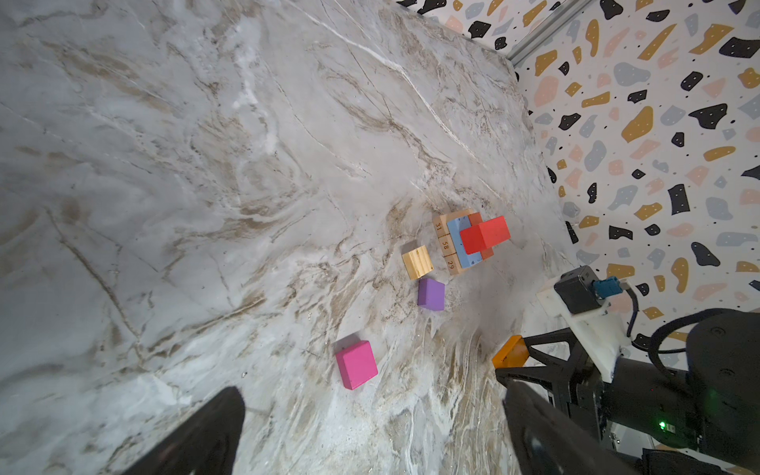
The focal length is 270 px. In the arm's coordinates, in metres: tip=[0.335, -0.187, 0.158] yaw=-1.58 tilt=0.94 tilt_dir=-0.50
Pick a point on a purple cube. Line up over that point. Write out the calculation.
Purple cube: at (431, 294)
Going straight down, the gripper lands at: (269, 372)
Gap right in the image ≈ 0.167 m
Gap up in the image ≈ 0.070 m
Image right, in the arm's axes = (cos(yaw), sin(yaw)) = (cos(-1.58), sin(-1.58)) = (-0.009, -1.000)
Image up, in the arm's axes = (-sin(yaw), cos(yaw)) = (1.000, -0.009)
Move = gap right × image right + gap up × image up = 0.167 × (-0.009, -1.000) + 0.070 × (1.000, -0.009) = (0.068, -0.168) m
Target = tip + move = (0.335, -0.187) + (0.068, -0.168) = (0.403, -0.355) m
Distance to move = √(0.068² + (-0.168)²) = 0.181 m
Lined up already (within 0.02 m)? 0.181 ≥ 0.02, so no
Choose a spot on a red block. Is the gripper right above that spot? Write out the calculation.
Red block: at (489, 233)
Going straight down, the gripper lands at: (269, 372)
Gap right in the image ≈ 0.224 m
Gap up in the image ≈ 0.137 m
Image right, in the arm's axes = (cos(yaw), sin(yaw)) = (cos(-1.58), sin(-1.58)) = (-0.009, -1.000)
Image up, in the arm's axes = (-sin(yaw), cos(yaw)) = (1.000, -0.009)
Move = gap right × image right + gap up × image up = 0.224 × (-0.009, -1.000) + 0.137 × (1.000, -0.009) = (0.135, -0.225) m
Target = tip + move = (0.335, -0.187) + (0.135, -0.225) = (0.470, -0.412) m
Distance to move = √(0.135² + (-0.225)²) = 0.262 m
Lined up (within 0.02 m)? 0.262 ≥ 0.02, so no
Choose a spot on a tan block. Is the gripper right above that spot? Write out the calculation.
Tan block: at (418, 263)
Going straight down, the gripper lands at: (269, 372)
Gap right in the image ≈ 0.149 m
Gap up in the image ≈ 0.102 m
Image right, in the arm's axes = (cos(yaw), sin(yaw)) = (cos(-1.58), sin(-1.58)) = (-0.009, -1.000)
Image up, in the arm's axes = (-sin(yaw), cos(yaw)) = (1.000, -0.009)
Move = gap right × image right + gap up × image up = 0.149 × (-0.009, -1.000) + 0.102 × (1.000, -0.009) = (0.101, -0.150) m
Target = tip + move = (0.335, -0.187) + (0.101, -0.150) = (0.436, -0.337) m
Distance to move = √(0.101² + (-0.150)²) = 0.181 m
Lined up (within 0.02 m)? 0.181 ≥ 0.02, so no
